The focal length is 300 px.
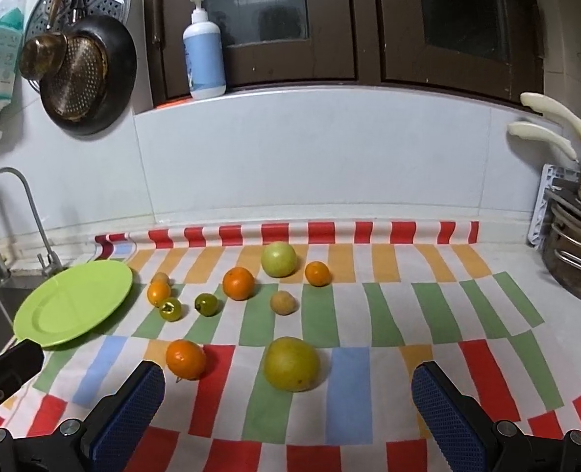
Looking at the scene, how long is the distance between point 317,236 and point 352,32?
1.190 ft

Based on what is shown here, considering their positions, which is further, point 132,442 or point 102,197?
point 102,197

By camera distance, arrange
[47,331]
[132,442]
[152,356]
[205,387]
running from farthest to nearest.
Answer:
1. [47,331]
2. [152,356]
3. [205,387]
4. [132,442]

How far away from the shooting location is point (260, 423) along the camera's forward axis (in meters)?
0.215

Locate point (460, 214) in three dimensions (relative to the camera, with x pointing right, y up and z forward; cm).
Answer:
(29.6, 4.4, 47.0)

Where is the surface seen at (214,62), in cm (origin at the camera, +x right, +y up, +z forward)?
(-11.6, 27.6, 40.9)

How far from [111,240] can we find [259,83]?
0.399m

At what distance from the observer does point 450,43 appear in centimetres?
40.0

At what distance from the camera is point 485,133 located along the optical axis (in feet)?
1.333

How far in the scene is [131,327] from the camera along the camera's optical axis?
331mm

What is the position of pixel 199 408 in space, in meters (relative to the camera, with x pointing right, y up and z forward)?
(-0.082, -0.152, 0.230)

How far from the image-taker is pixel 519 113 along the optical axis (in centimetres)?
38.1

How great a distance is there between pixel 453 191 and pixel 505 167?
11.7cm

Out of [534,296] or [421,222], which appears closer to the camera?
[534,296]

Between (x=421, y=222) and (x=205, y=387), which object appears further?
(x=421, y=222)

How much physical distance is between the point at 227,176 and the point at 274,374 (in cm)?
33.7

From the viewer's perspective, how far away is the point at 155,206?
1.672ft

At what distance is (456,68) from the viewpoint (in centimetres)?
41.9

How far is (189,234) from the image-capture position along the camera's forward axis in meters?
0.496

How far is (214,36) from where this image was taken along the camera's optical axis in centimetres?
38.8

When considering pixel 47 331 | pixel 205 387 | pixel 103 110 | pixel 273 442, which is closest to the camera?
pixel 273 442

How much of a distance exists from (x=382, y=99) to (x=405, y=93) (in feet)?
0.125

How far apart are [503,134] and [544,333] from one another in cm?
33.1
